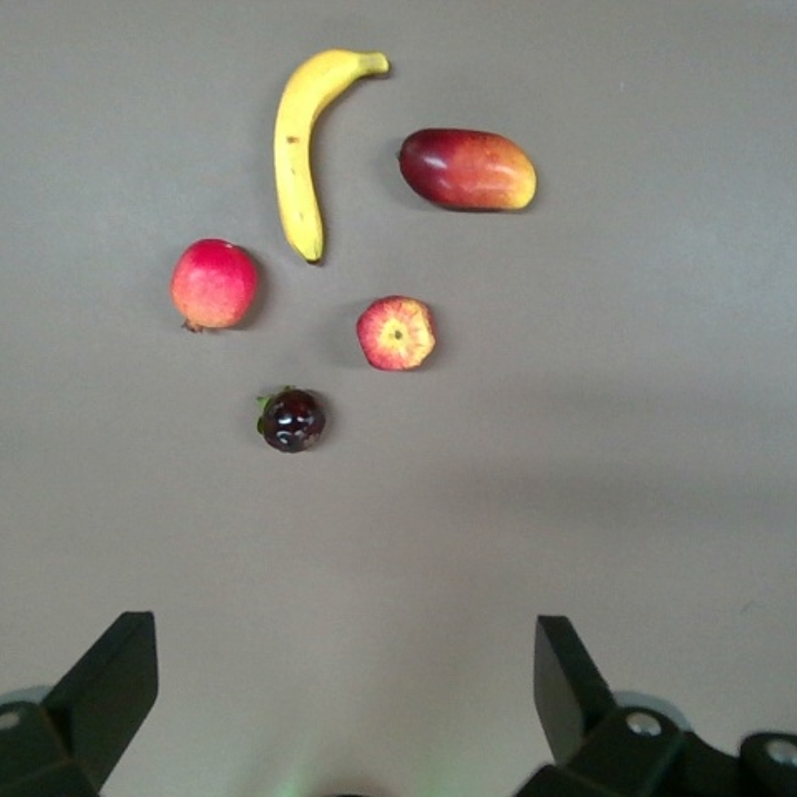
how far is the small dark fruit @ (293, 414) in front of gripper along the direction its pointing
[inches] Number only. 17.1
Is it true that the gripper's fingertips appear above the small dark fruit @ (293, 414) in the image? no
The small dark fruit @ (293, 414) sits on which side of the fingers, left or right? left
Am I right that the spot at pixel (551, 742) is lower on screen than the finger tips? yes
